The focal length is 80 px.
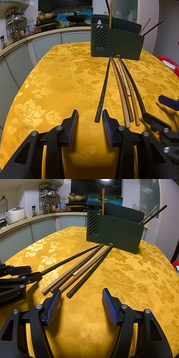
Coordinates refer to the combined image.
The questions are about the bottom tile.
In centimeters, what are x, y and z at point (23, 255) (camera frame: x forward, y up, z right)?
(21.8, 4.4, -22.2)

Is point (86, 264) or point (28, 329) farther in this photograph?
point (86, 264)

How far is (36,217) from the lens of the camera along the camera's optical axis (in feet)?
2.08

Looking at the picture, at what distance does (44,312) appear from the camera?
0.216 ft

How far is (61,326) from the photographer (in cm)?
9.0

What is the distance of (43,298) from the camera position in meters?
0.12

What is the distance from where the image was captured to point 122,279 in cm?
17.5

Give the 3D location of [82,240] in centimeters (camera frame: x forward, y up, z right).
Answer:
(33.1, 11.1, -2.6)

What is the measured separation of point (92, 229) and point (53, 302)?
0.29 meters

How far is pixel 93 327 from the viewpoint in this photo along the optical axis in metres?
0.09

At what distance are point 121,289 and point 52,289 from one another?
0.13 metres

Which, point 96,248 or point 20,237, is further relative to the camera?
point 20,237

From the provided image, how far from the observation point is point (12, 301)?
0.06 meters

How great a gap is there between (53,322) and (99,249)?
0.789ft

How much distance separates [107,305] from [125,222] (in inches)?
10.18

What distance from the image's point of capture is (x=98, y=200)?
112.2cm

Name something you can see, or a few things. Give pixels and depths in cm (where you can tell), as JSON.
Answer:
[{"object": "rice cooker", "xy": [15, 214]}, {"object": "holder", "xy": [114, 233], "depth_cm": 27.4}]

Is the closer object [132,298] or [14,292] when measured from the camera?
[14,292]
